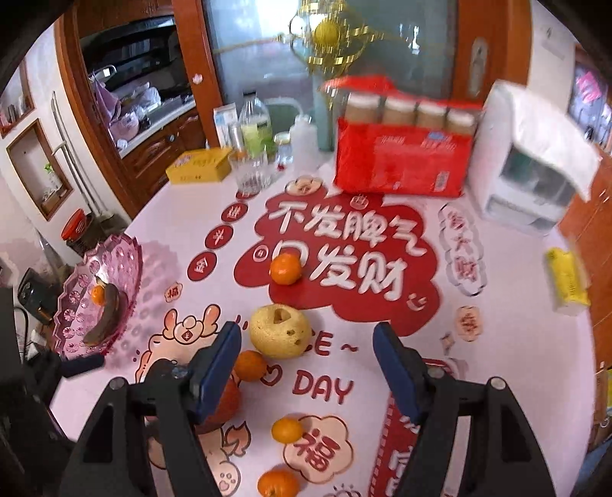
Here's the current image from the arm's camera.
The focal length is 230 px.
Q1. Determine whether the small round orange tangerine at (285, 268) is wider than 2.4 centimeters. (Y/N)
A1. Y

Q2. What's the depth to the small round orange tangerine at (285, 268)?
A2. In camera coordinates, the small round orange tangerine at (285, 268) has a depth of 316 millimeters.

